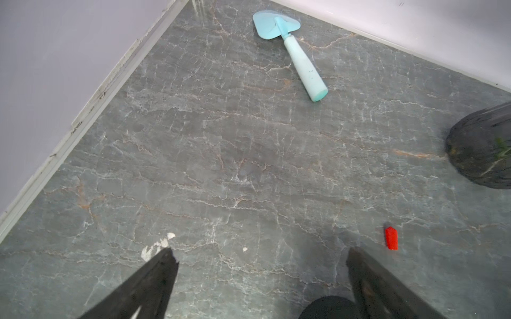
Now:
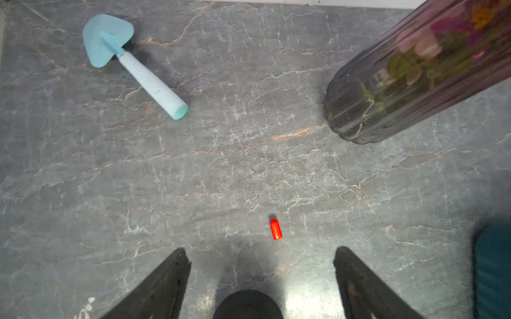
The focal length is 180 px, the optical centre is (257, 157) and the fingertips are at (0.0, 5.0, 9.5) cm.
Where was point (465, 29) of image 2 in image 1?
out of view
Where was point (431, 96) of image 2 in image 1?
out of view
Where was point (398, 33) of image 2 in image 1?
out of view
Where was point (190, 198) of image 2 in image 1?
[305, 173]
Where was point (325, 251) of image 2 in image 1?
[439, 288]
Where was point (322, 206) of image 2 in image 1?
[439, 235]
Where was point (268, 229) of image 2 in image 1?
[379, 237]
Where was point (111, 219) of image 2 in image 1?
[222, 161]
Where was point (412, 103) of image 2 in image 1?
out of view
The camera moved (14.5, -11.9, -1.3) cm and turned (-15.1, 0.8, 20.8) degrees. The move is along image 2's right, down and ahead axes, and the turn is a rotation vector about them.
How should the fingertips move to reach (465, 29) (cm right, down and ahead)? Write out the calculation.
Same point in image 1: out of view, so can't triangulate
Depth ≈ 10.4 cm
Right of the camera ≈ 12.0 cm
Down from the camera ≈ -6.9 cm
Offset = (right, down, depth) − fingertips = (12.0, -6.9, 10.4) − (0.0, 5.0, 9.5) = (12.0, -11.9, 0.9) cm
If I closed now, would that point be between the fingertips? no
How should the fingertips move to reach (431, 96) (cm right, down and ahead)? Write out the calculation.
Same point in image 1: out of view, so can't triangulate
Depth ≈ 14.5 cm
Right of the camera ≈ 14.1 cm
Down from the camera ≈ -4.6 cm
Offset = (right, down, depth) − fingertips = (14.1, -4.6, 14.5) − (0.0, 5.0, 9.5) = (14.1, -9.6, 5.0) cm
If I closed now, would that point be between the fingertips? no
